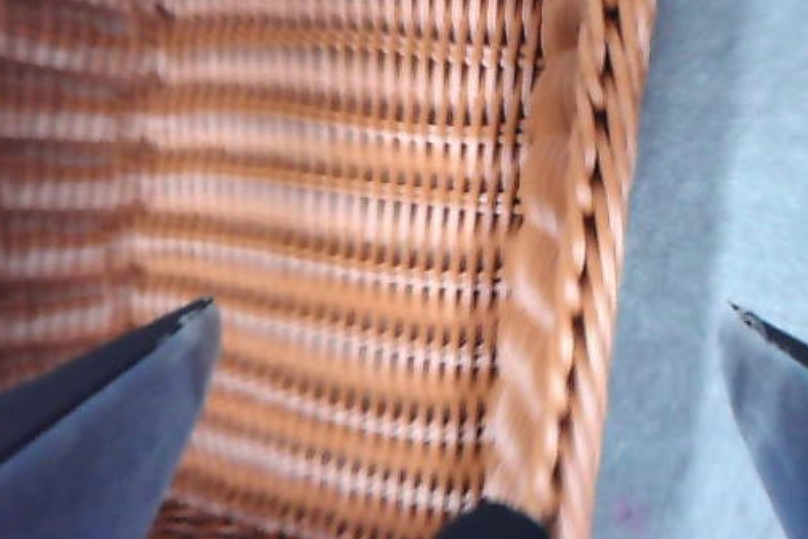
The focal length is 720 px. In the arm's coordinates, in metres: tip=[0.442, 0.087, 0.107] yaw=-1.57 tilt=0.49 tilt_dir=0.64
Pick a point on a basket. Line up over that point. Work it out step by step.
Basket: at (305, 53)
Where the gripper would land: (531, 291)
Error right in the picture ≈ -0.081 m
Error up in the picture ≈ 0.066 m
Picture right, in the arm's axes = (cos(yaw), sin(yaw)) = (cos(-1.57), sin(-1.57)) = (0.001, -1.000)
Picture up, in the arm's axes = (-sin(yaw), cos(yaw)) = (1.000, 0.001)
Move = error right × picture right + error up × picture up = -0.081 × (0.001, -1.000) + 0.066 × (1.000, 0.001) = (0.066, 0.081) m
Target = tip + move = (0.442, 0.087) + (0.066, 0.081) = (0.508, 0.168) m
Length of the move = √(0.066² + 0.081²) = 0.104 m
Lined up before the move (within 0.02 m)? 0.104 ≥ 0.02, so no
